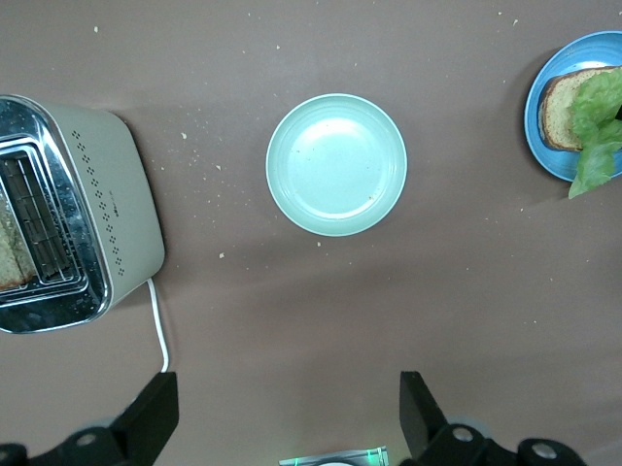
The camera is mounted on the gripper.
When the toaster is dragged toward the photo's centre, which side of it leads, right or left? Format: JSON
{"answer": "right"}
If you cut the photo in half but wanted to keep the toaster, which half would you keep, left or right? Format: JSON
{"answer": "left"}
